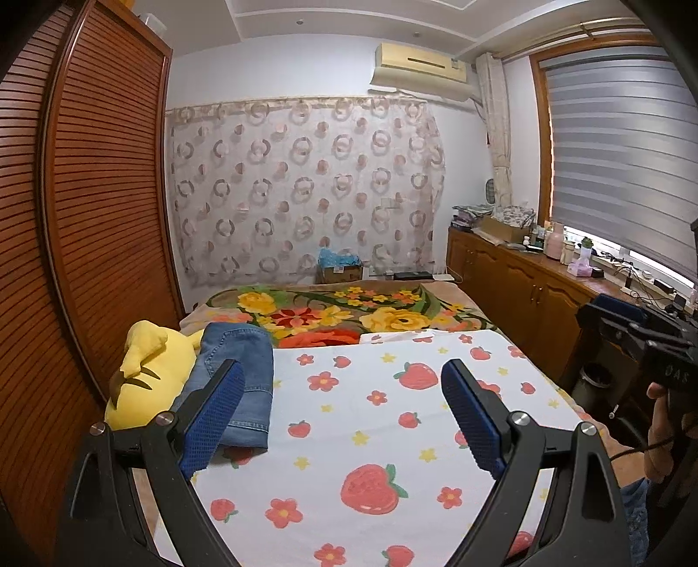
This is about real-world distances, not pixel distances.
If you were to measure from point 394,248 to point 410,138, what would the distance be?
0.946 meters

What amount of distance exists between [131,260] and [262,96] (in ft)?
5.207

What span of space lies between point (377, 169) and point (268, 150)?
850 mm

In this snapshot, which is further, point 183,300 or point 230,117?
point 183,300

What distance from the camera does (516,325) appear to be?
146.0 centimetres

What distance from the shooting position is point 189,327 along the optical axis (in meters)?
1.023

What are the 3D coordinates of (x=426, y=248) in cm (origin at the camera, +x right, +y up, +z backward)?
(73.0, 38.9, -219.4)

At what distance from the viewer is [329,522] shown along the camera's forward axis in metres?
0.200

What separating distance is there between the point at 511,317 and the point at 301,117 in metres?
2.057

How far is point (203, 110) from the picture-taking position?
4.853 feet

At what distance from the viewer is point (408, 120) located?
1.788 metres

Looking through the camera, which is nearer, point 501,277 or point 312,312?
point 312,312

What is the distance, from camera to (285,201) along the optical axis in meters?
1.917

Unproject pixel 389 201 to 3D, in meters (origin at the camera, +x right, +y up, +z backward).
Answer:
(0.382, 0.738, -2.037)

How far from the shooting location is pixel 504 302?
1.572m

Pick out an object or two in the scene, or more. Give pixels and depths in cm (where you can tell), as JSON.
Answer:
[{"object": "yellow plush toy", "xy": [148, 375], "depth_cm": 50.0}, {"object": "white strawberry-print sheet", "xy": [371, 436], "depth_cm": 31.1}, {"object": "slatted wooden wardrobe", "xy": [87, 218]}, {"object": "folded blue jeans", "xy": [254, 365]}, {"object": "floral blanket", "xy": [349, 319], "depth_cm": 118.1}, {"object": "low wooden cabinet", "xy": [524, 288], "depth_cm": 138.8}]

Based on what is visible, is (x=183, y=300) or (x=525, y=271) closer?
(x=525, y=271)

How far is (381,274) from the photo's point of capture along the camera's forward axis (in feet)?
7.289
